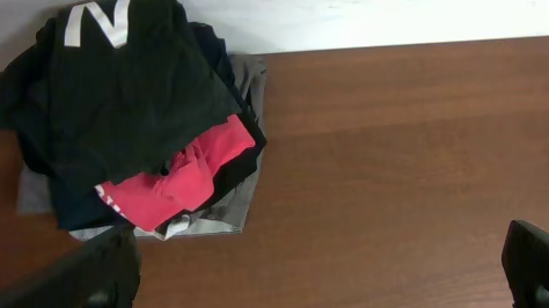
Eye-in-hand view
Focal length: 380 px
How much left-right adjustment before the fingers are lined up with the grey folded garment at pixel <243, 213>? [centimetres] left 10.6 centimetres
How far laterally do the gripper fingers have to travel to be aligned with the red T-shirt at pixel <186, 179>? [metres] left 0.145 metres
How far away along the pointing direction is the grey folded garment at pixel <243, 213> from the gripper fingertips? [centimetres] around 31.4 centimetres
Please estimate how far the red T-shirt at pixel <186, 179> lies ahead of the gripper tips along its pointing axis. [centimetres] around 25.1 centimetres
